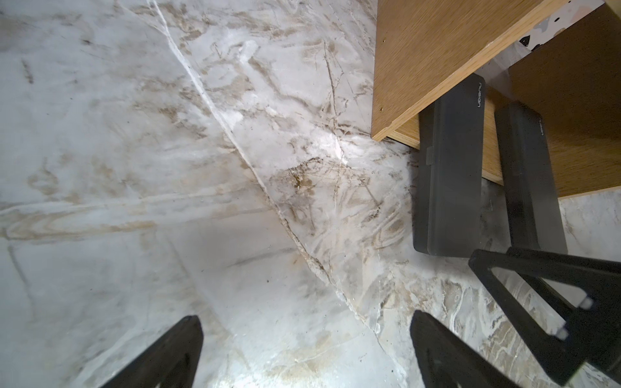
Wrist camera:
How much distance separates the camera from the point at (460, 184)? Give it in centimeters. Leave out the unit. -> 22.4
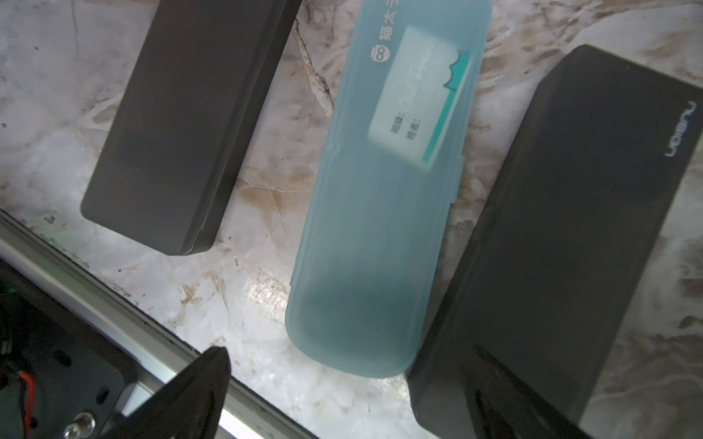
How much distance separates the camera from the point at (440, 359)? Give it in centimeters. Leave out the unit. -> 12.3
